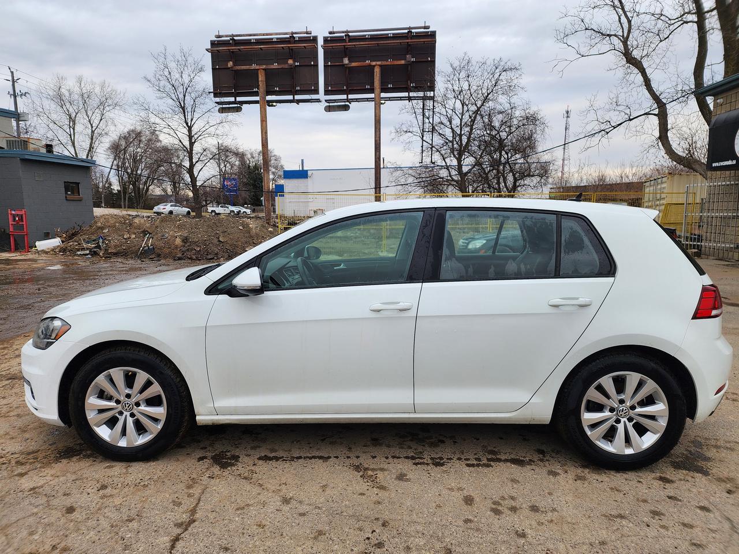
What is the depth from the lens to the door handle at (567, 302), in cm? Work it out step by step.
Edge pixels: (548, 302), (592, 302)
Actual size parallel to the image plane ≈ 22.2 cm
Apparent size = 592 - 548 = 44 px
Focal length ≈ 490 px
Depth = focal length × actual size / apparent size = 490 × 22.2 / 44 = 247.2 cm
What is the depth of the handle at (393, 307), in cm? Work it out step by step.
Edge pixels: (369, 307), (413, 306)
Actual size parallel to the image plane ≈ 22.3 cm
Apparent size = √((413 - 369)² + (307 - 306)²) = 44 px
Depth = focal length × actual size / apparent size = 490 × 22.3 / 44 = 248.3 cm
